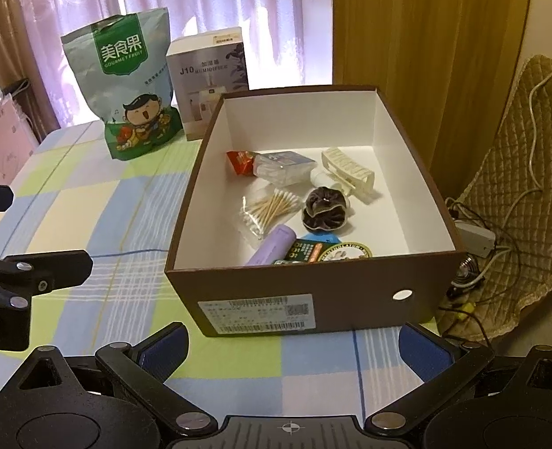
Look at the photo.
* **camera-to-brown box at <336, 289> distance (meters):** 0.259
* **the dark scrunchie at <326, 208> range from camera (meters):** 0.386
* **camera-to-purple tube at <271, 248> distance (meters):** 0.370
* **the red packet at <240, 162> depth (from camera) (meters):** 0.481
* **farthest of point <487, 350> and the cream hair clip at <349, 172>:** cream hair clip at <349, 172>
